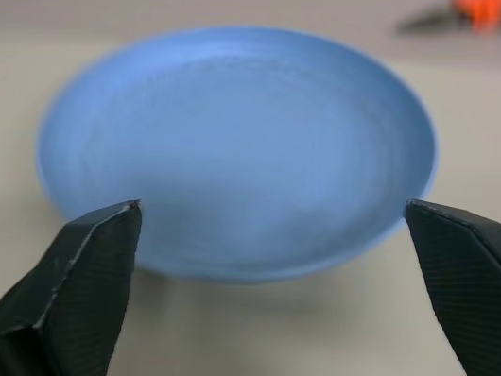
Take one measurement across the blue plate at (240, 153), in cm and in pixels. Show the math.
Physical size ~ 18.6 cm
Opposite edges: (37, 144), (435, 162)
Size in pixels = sqrt((435 - 37)**2 + (162 - 144)**2) = 398 px
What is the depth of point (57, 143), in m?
0.187
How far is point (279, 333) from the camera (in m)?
0.131
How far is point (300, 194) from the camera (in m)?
0.178
